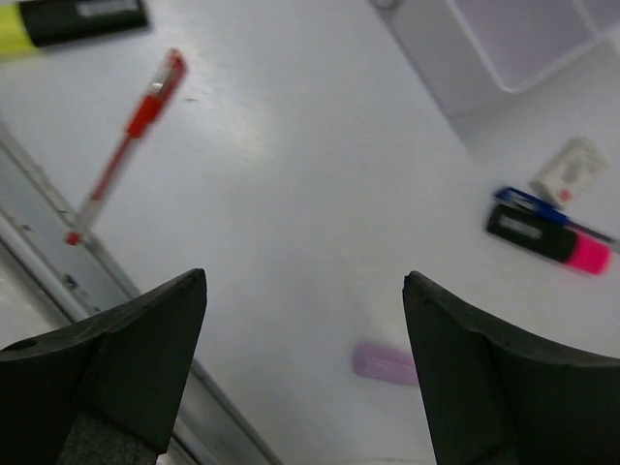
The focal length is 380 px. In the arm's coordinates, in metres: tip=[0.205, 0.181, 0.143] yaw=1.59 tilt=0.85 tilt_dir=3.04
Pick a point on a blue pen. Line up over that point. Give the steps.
Blue pen: at (509, 196)
Where the gripper would land: (287, 250)
Gap right in the image ≈ 0.176 m
Gap up in the image ≈ 0.043 m
Image right, in the arm's axes = (cos(yaw), sin(yaw)) = (cos(1.59), sin(1.59)) = (-0.019, 1.000)
Image up, in the arm's axes = (-sin(yaw), cos(yaw)) = (-1.000, -0.019)
Move = gap right × image right + gap up × image up = 0.176 × (-0.019, 1.000) + 0.043 × (-1.000, -0.019) = (-0.046, 0.175) m
New position = tip + move = (0.205, 0.181) + (-0.046, 0.175) = (0.159, 0.356) m
Distance to move = √((-0.046)² + 0.175²) = 0.181 m
Lined up to begin with (within 0.02 m)? 0.181 ≥ 0.02, so no
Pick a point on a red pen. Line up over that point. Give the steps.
Red pen: at (169, 77)
Where the gripper would land: (287, 250)
Gap right in the image ≈ -0.082 m
Gap up in the image ≈ 0.120 m
Image right, in the arm's axes = (cos(yaw), sin(yaw)) = (cos(1.59), sin(1.59)) = (-0.019, 1.000)
Image up, in the arm's axes = (-sin(yaw), cos(yaw)) = (-1.000, -0.019)
Move = gap right × image right + gap up × image up = -0.082 × (-0.019, 1.000) + 0.120 × (-1.000, -0.019) = (-0.118, -0.084) m
New position = tip + move = (0.205, 0.181) + (-0.118, -0.084) = (0.087, 0.097) m
Distance to move = √((-0.118)² + (-0.084)²) = 0.145 m
Lined up to begin with (within 0.02 m)? 0.145 ≥ 0.02, so no
